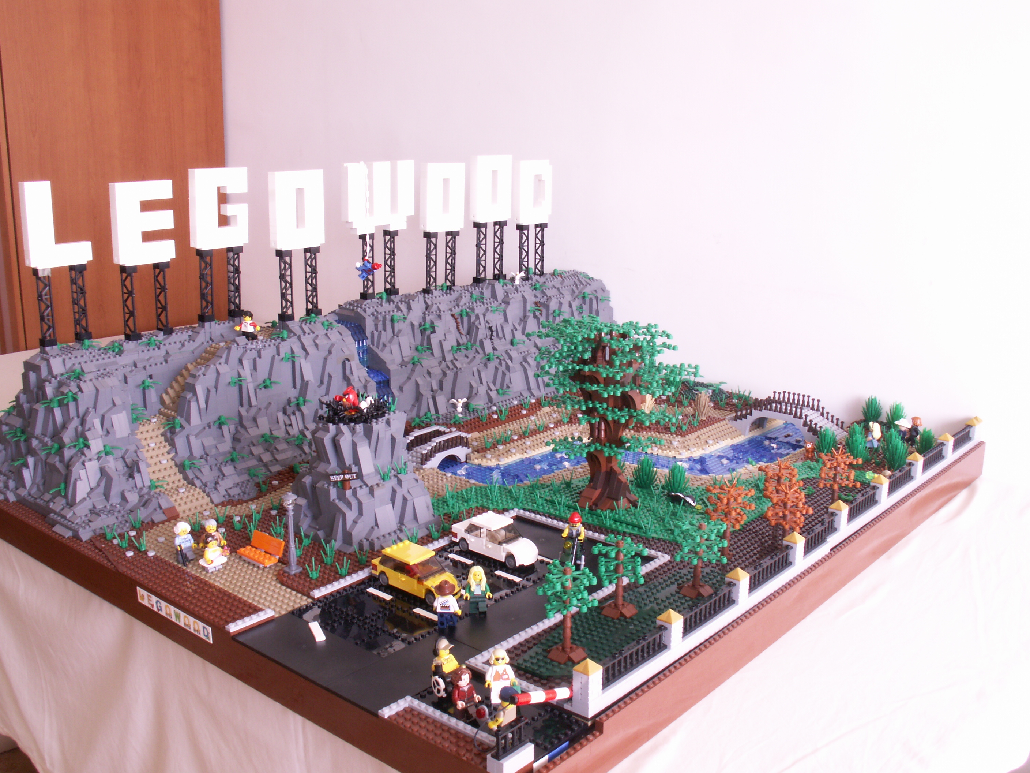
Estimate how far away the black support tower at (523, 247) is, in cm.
173.0
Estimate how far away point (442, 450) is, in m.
1.369
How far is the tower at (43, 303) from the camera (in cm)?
128.2
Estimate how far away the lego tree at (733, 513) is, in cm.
106.3
